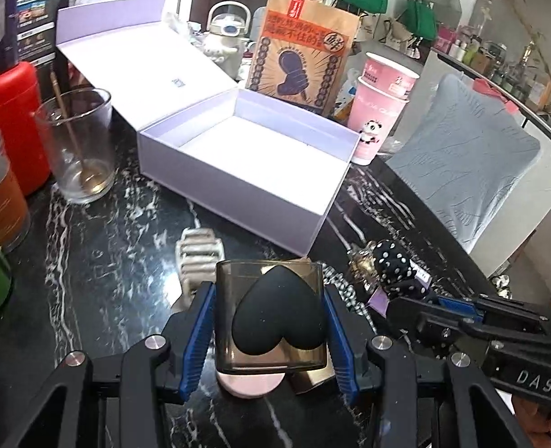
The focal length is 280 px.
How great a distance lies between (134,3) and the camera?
305 millimetres

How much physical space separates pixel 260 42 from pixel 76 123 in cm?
31.1

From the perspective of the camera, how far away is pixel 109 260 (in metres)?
0.221

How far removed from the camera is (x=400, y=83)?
0.328 m

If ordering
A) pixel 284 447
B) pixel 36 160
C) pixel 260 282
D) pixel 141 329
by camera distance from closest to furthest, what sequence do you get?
1. pixel 260 282
2. pixel 284 447
3. pixel 141 329
4. pixel 36 160

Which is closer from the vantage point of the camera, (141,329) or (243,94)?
(141,329)

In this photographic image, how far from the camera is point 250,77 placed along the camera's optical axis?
413mm

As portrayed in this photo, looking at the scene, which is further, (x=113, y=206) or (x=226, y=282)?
(x=113, y=206)

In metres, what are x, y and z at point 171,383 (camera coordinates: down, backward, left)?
(0.044, -0.064, 0.028)

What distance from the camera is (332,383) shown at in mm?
194

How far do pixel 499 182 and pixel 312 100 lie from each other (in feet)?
2.264

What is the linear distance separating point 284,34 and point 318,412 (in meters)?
0.479

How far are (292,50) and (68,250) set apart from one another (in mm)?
417

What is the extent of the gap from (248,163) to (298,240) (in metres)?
0.150

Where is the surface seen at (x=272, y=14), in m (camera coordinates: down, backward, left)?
(-0.320, -0.336, 0.001)

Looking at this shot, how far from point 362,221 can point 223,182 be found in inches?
7.17

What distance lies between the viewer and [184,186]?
0.291m

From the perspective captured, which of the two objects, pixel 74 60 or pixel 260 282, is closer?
pixel 260 282

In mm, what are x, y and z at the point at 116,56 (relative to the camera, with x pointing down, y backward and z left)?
(-237, -291, 224)

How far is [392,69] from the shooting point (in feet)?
1.036

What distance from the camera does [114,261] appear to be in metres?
0.222

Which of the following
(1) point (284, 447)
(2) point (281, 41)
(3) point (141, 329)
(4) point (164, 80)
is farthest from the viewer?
(2) point (281, 41)

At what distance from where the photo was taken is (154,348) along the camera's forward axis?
0.236 feet
